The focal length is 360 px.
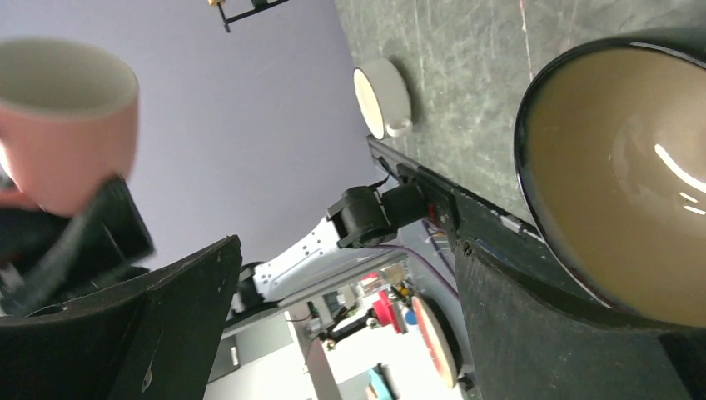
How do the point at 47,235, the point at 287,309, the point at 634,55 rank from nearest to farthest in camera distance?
the point at 634,55 → the point at 47,235 → the point at 287,309

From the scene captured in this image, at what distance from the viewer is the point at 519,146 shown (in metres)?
0.192

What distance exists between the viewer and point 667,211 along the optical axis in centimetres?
17.4

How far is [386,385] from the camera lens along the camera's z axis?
120.38 inches

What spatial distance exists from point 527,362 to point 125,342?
0.291 ft

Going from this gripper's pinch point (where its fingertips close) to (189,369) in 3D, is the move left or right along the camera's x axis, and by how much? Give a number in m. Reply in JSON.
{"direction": "left", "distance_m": 0.044}

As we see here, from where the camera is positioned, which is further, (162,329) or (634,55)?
(634,55)

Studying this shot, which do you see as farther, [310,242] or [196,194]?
[196,194]

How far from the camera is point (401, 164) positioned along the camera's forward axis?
640mm

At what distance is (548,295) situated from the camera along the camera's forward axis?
0.085 m

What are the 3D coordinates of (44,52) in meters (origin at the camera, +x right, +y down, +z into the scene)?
(-0.201, -0.093, 0.228)

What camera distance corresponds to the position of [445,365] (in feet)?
2.501

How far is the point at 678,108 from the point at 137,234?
14.07 inches

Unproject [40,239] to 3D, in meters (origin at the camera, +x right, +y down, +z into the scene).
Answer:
(-0.250, 0.032, 0.280)

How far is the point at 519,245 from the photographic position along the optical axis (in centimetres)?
36.5

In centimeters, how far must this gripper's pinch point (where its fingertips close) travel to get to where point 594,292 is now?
13.2

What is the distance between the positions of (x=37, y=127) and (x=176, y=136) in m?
0.569

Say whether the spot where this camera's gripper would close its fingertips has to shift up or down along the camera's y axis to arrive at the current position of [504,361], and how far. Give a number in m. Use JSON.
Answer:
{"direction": "down", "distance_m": 0.024}

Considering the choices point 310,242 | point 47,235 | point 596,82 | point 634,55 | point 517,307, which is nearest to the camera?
point 517,307

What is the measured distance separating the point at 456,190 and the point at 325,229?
20.7cm

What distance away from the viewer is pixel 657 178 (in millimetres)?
172

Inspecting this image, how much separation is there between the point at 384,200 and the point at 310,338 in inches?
24.22

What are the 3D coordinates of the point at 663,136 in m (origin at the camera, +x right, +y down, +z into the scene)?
(0.138, -0.028, 0.162)

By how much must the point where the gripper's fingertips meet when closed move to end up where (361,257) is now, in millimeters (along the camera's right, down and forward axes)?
(12, 132, 781)

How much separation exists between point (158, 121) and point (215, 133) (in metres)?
0.108

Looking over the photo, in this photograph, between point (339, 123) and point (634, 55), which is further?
point (339, 123)

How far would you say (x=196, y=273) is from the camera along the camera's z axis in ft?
0.356
